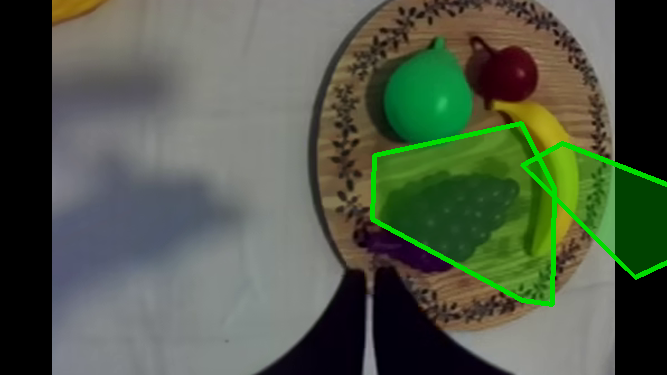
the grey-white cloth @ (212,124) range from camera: 0.32 m
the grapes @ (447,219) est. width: 0.07 m
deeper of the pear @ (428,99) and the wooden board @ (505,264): the wooden board
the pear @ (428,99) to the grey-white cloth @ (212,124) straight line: 0.17 m
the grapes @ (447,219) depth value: 0.33 m
